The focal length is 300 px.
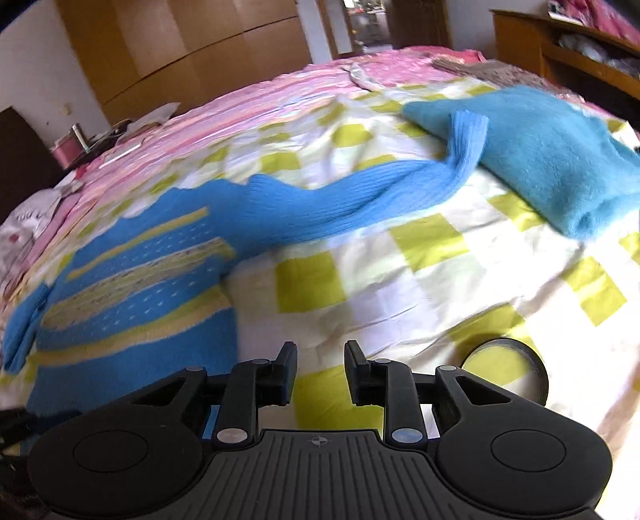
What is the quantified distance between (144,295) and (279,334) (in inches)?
6.08

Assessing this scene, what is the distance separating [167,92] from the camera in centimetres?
170.6

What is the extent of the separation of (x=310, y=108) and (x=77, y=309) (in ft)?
1.86

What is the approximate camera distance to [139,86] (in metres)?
1.59

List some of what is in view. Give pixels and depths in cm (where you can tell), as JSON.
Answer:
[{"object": "folded light blue garment", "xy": [552, 160], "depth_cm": 20.2}, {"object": "checked sheet", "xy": [439, 280], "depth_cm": 21.5}, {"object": "black magnifying glass", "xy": [503, 368]}]

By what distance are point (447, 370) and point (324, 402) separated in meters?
0.11

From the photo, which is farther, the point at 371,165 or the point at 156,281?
the point at 371,165

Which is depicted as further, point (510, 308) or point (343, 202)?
point (343, 202)

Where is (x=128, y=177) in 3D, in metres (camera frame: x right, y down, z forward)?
(-0.537, -0.277, 0.671)

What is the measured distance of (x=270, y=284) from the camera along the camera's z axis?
0.834 feet

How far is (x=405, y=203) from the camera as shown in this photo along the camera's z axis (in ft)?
0.85

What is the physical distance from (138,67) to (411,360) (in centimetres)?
250.3

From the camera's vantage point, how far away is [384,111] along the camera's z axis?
0.45 metres

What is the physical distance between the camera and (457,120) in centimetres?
26.8

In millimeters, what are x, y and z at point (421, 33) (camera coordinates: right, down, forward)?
(884, -2136, 1863)

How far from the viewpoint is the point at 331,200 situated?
29.0cm

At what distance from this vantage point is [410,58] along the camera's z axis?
818 millimetres
